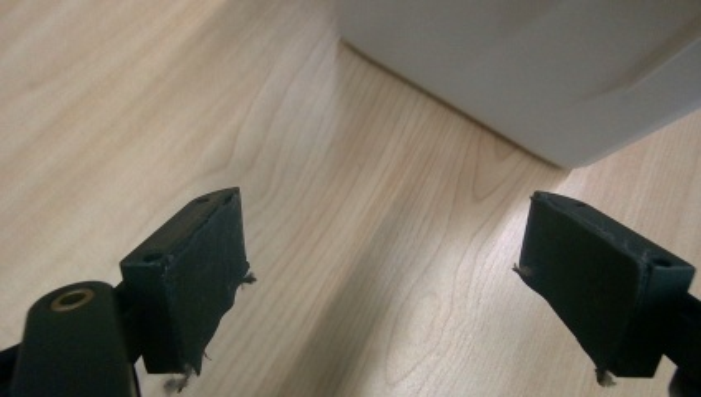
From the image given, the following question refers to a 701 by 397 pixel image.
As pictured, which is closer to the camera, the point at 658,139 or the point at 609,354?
the point at 609,354

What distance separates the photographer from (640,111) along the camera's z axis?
136 millimetres

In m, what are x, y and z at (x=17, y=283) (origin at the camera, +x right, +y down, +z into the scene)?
(-0.145, 0.038, 0.155)

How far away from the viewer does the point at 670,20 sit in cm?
11.0

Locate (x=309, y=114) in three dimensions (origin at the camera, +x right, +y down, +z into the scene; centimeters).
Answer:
(-2.1, -4.4, 19.2)

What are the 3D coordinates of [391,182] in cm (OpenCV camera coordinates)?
(2.2, -0.8, 18.3)

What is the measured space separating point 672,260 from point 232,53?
20.6cm

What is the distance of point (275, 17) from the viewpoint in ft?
0.690

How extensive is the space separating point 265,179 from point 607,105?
0.498 feet

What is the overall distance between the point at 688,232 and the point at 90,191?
0.304 metres

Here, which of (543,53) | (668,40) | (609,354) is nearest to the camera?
(609,354)

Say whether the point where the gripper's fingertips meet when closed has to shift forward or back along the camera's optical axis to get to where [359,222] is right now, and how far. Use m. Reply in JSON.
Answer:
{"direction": "forward", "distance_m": 0.062}

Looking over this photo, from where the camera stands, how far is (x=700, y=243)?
185 mm

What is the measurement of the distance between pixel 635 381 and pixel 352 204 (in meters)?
0.151

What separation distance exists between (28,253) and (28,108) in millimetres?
77

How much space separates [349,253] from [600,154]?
0.413 ft

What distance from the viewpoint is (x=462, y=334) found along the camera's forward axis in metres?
0.161

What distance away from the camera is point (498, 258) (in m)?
0.174

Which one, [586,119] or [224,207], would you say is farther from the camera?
[586,119]

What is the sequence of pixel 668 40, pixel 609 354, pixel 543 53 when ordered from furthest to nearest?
pixel 543 53, pixel 668 40, pixel 609 354

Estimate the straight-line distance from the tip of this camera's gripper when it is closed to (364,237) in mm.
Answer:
61

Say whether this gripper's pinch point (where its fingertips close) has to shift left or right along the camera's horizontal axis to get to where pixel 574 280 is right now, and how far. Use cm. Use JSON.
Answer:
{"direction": "right", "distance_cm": 4.0}

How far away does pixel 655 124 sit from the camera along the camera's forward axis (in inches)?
5.37

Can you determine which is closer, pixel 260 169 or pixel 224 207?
pixel 224 207

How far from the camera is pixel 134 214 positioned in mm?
169

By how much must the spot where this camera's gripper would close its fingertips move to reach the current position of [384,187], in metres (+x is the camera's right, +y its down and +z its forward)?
(0.007, -0.012, 0.069)

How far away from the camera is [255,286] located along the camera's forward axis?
0.531 ft
